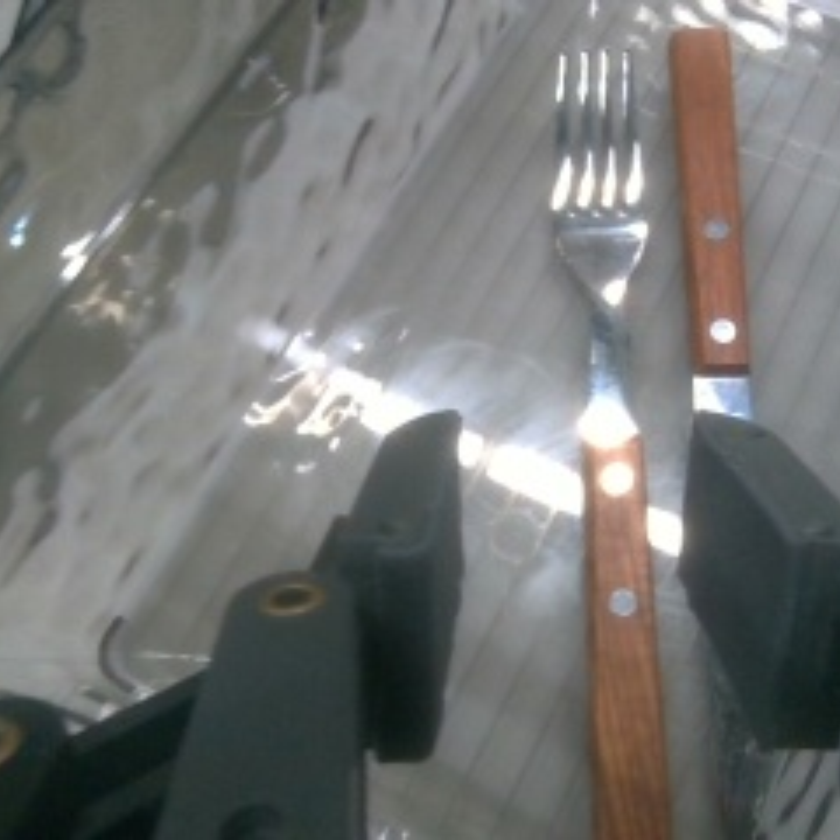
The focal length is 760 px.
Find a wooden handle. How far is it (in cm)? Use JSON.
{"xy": [712, 194], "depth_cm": 19.4}
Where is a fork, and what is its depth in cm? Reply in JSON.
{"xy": [607, 264], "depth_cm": 20.2}
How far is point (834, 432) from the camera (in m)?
0.187
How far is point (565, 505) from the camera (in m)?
0.184
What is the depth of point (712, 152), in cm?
19.8
